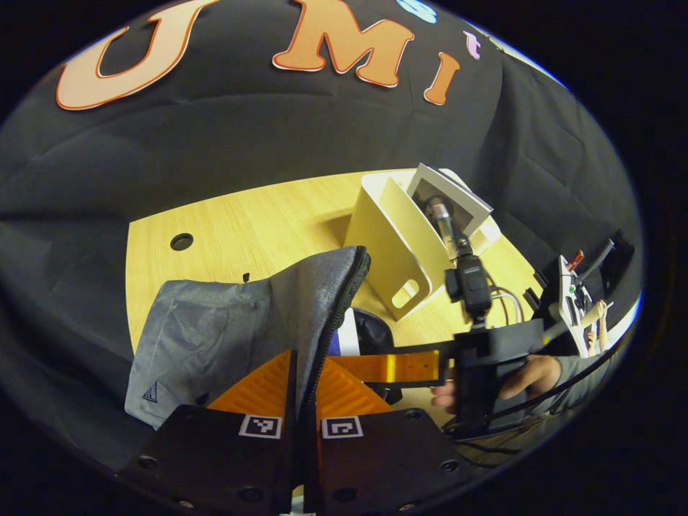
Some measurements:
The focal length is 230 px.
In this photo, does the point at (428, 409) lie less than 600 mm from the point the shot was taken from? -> Yes.
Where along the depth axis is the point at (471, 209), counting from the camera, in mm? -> 348 mm.
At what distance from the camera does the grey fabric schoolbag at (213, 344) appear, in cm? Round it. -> 27 cm.
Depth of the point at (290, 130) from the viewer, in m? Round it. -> 0.47 m.
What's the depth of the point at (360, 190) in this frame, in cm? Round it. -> 39 cm.
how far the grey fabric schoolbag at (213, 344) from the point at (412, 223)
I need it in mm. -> 406 mm.
